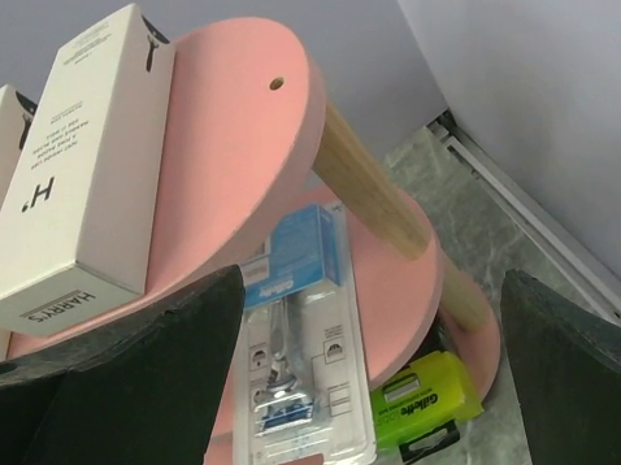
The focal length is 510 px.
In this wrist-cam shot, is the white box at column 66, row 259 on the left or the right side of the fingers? left
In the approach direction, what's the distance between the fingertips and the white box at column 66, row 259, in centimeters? 2.0
